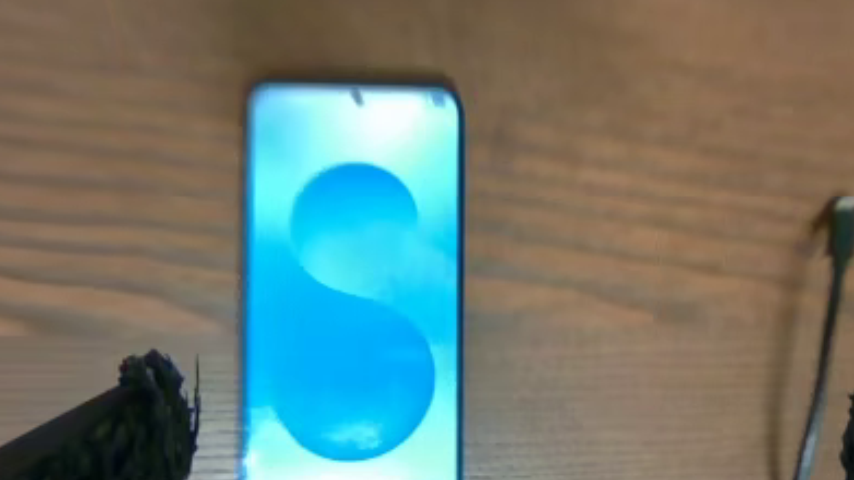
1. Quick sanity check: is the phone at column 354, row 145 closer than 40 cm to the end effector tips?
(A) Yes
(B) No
(A)
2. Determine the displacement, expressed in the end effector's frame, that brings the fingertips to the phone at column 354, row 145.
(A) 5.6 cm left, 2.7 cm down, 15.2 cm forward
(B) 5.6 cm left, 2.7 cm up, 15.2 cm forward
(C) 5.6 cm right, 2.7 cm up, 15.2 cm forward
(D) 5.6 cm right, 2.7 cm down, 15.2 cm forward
(A)
